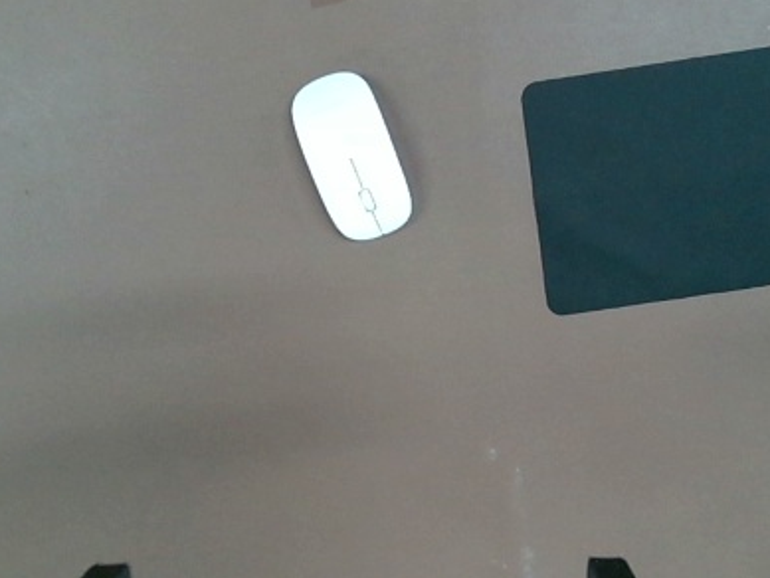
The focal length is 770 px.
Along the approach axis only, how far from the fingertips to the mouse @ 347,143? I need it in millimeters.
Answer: About 361 mm along the axis.
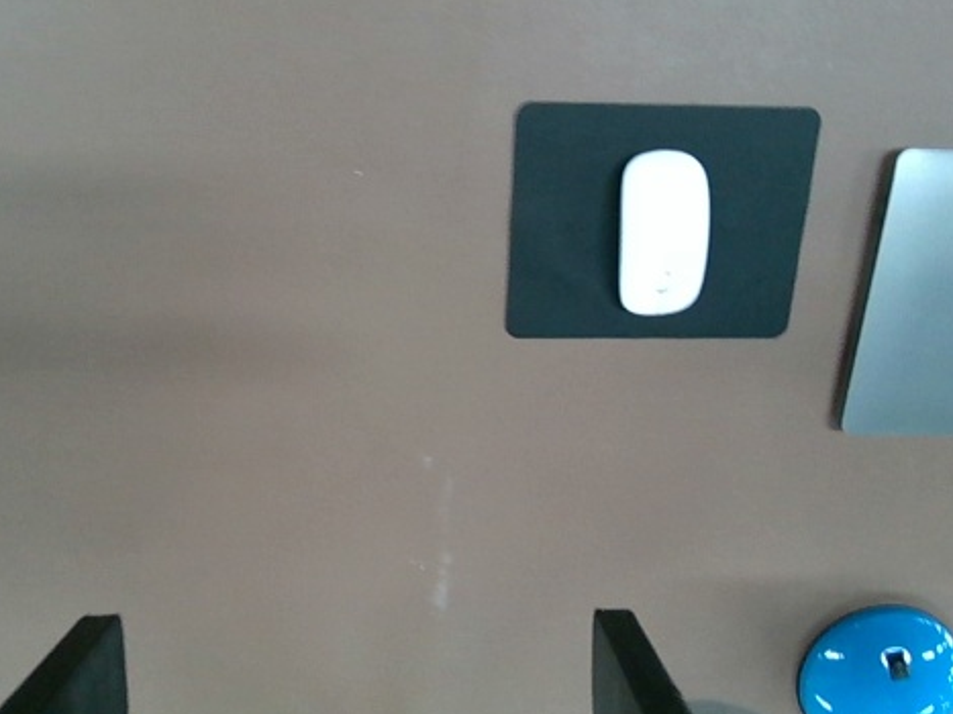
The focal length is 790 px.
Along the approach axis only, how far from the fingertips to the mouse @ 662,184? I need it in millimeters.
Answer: About 366 mm along the axis.
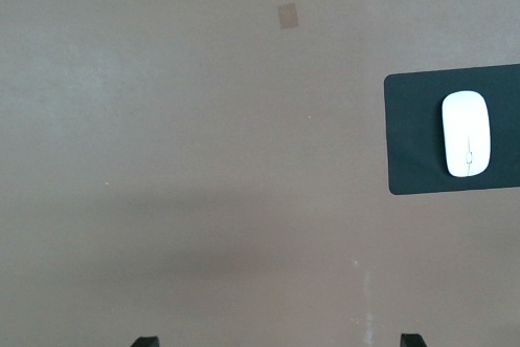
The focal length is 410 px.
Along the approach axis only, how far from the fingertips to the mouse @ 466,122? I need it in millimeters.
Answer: About 368 mm along the axis.
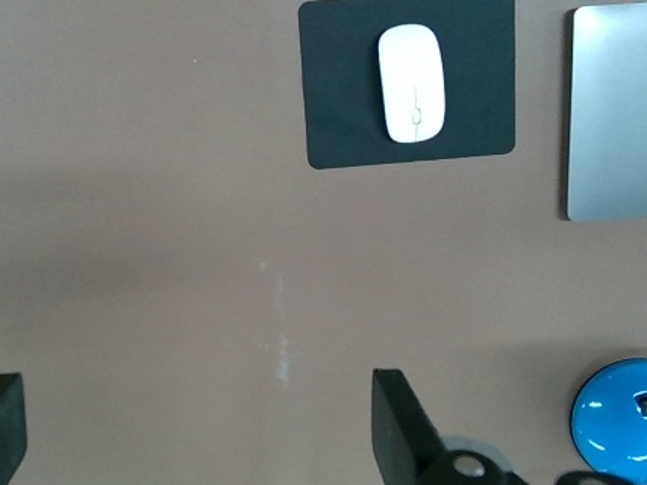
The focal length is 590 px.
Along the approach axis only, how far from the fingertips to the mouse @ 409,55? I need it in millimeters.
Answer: About 396 mm along the axis.
